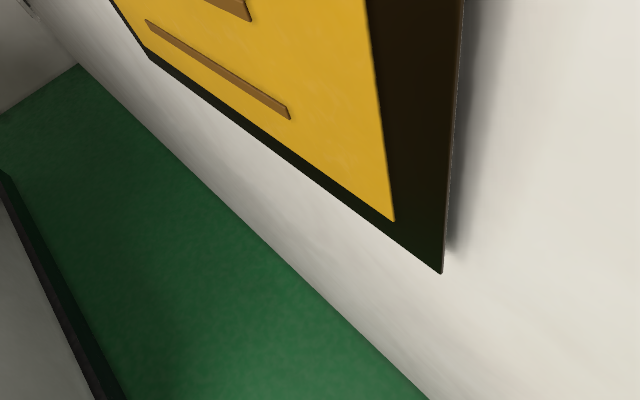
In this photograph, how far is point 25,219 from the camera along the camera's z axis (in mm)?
2890

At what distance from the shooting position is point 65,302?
237.4 centimetres

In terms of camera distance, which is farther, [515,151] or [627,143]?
[515,151]

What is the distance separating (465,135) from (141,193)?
296.9cm

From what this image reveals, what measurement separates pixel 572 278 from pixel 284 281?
2000 mm

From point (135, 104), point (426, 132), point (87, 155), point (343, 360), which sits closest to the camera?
point (426, 132)

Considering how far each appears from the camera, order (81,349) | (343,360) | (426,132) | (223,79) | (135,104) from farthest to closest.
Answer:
(135,104) → (81,349) → (343,360) → (223,79) → (426,132)

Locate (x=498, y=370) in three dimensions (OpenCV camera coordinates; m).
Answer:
(0.319, 0.305, 0.703)

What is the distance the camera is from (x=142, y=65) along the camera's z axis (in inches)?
49.95

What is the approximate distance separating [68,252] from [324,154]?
2.94m

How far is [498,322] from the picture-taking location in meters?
0.55

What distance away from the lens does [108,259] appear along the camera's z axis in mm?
2643

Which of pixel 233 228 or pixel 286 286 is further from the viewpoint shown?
pixel 233 228

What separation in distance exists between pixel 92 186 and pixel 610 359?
3.40 meters

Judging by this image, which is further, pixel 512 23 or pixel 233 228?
pixel 233 228

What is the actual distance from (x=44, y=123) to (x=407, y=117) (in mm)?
4410

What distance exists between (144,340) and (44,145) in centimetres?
233.2

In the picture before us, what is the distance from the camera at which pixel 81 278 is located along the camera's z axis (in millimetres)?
2606

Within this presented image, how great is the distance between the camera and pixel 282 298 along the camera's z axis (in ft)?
7.24

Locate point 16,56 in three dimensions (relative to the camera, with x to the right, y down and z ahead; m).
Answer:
(-2.961, -1.400, 3.839)

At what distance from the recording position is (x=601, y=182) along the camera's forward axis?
0.26m

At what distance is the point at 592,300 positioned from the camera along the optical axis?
13.79 inches

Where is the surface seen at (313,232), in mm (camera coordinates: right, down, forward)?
(-18, 90, 1086)
